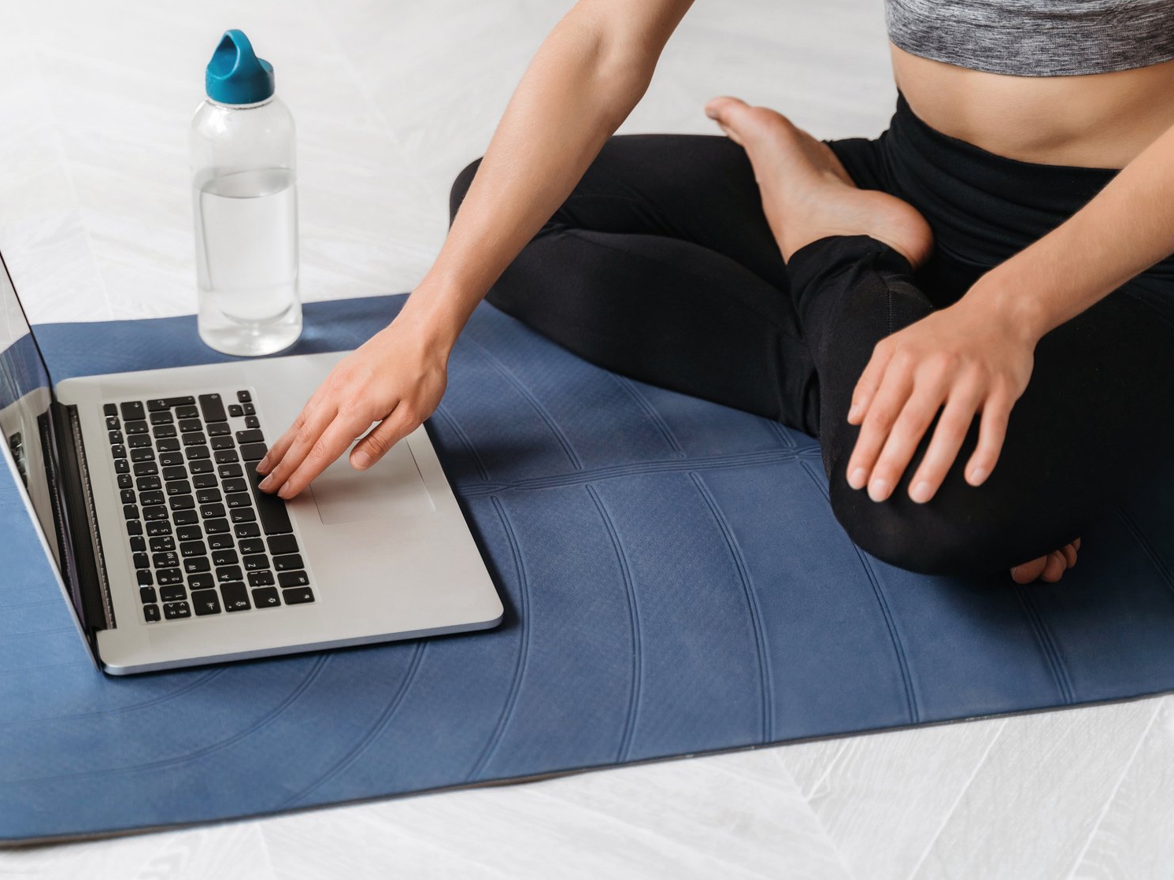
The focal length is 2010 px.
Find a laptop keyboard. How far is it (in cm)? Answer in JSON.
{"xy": [201, 509], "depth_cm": 139.7}
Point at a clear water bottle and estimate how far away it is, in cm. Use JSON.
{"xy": [244, 205], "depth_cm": 159.2}
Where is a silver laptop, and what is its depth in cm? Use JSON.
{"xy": [201, 500], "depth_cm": 140.4}
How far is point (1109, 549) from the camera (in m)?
1.479
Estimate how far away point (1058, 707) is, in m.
1.366
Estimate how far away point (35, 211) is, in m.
1.912
